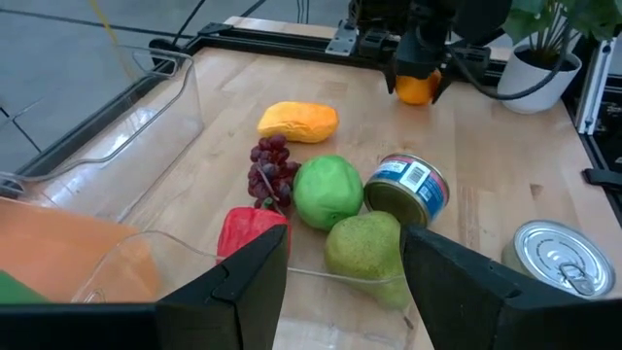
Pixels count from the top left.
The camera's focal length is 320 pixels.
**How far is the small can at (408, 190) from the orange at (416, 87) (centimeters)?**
25.6 centimeters

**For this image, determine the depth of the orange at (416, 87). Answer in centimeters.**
49.5 centimeters

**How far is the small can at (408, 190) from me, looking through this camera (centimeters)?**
30.3 centimeters

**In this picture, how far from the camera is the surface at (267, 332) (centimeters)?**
8.0 centimeters

